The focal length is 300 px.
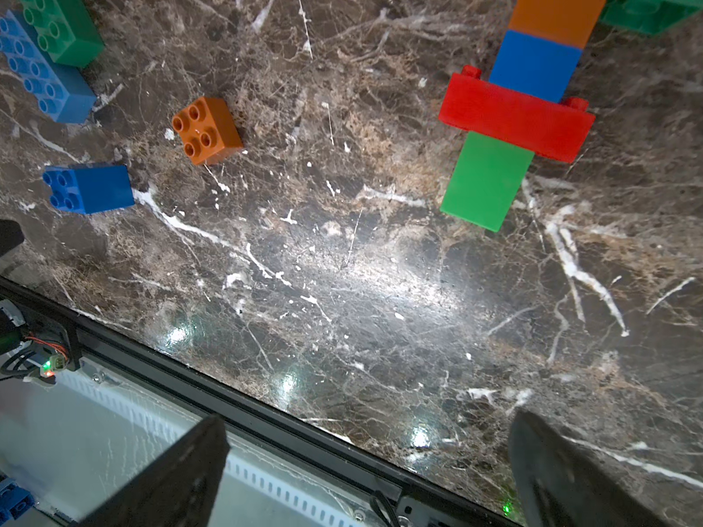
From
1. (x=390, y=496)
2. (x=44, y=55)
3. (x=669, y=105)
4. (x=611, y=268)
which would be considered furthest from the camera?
(x=390, y=496)

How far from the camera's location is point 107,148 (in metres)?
0.266

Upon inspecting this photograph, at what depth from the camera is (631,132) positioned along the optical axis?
13.9 centimetres

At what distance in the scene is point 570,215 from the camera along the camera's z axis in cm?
16.0

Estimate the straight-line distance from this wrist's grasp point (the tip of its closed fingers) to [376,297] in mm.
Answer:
130

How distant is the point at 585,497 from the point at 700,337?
178 mm

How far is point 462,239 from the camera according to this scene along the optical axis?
0.186m

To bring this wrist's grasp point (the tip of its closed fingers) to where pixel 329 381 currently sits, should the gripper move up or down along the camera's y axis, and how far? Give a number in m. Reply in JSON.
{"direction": "down", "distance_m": 0.048}

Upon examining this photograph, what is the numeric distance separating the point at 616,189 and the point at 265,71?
21.9cm

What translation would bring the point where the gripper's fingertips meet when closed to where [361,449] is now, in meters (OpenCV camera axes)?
(0.003, 0.115, 0.188)

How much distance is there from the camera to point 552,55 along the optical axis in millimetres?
119

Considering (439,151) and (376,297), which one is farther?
(376,297)

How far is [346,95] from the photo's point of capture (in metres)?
0.182

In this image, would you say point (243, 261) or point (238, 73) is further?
point (243, 261)

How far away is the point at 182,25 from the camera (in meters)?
0.205

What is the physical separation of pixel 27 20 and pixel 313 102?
21.1cm

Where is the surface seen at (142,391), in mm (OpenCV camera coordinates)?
(-247, 142, 369)

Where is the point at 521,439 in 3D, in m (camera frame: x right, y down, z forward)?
(0.051, 0.049, 0.086)

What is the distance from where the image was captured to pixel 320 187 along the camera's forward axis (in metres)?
0.209

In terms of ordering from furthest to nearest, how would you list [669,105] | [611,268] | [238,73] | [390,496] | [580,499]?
[390,496]
[238,73]
[611,268]
[669,105]
[580,499]

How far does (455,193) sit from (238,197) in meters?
0.165

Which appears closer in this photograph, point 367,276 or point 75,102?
point 367,276

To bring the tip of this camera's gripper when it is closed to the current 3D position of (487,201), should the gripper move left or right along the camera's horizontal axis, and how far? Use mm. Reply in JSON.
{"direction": "right", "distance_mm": 62}

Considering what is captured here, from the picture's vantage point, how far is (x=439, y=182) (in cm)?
18.0

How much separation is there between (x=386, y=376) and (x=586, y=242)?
0.165m

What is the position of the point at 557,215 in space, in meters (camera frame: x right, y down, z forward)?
(0.119, -0.026, 0.162)

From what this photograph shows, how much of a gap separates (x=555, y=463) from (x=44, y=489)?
916 mm
